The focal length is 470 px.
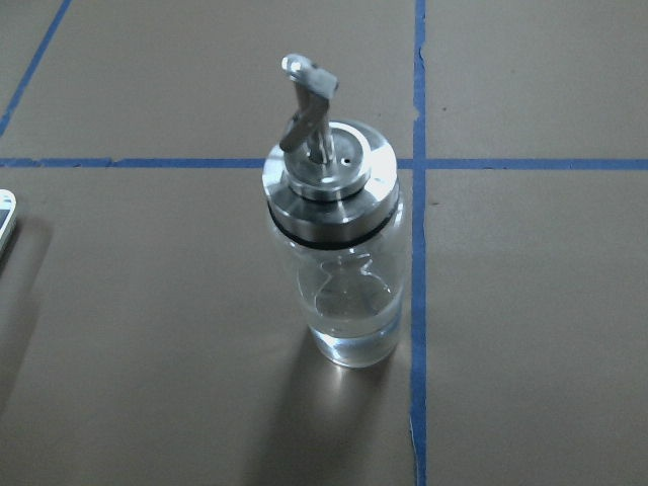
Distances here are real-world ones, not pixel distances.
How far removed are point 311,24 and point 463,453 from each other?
40.6 centimetres

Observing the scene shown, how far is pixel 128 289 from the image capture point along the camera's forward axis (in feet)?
1.14

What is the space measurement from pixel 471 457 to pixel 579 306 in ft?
0.40

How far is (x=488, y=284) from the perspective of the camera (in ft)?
1.05

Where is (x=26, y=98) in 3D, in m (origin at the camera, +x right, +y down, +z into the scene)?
(-0.296, -0.142, 0.463)

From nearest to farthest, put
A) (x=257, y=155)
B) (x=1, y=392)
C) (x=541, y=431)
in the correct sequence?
(x=541, y=431) < (x=1, y=392) < (x=257, y=155)

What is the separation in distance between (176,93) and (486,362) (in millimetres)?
358

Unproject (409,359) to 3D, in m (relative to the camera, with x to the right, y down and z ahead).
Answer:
(0.054, 0.076, 0.302)

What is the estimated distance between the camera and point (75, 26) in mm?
512

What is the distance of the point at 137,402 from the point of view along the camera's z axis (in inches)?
12.06

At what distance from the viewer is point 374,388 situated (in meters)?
0.29

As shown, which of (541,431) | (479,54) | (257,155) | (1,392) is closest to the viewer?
(541,431)

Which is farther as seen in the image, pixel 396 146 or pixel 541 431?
pixel 396 146

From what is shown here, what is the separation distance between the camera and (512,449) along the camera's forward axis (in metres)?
0.27

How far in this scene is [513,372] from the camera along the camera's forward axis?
29.1cm

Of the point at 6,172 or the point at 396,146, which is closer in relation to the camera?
the point at 396,146

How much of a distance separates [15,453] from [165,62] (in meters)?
0.36

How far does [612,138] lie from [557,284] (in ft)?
0.46

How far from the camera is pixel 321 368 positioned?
30.5 centimetres

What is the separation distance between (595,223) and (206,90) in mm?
348

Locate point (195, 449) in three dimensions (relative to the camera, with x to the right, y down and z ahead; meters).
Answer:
(-0.080, 0.128, 0.289)

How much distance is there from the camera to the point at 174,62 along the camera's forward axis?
46.6cm

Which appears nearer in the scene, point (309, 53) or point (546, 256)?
point (546, 256)
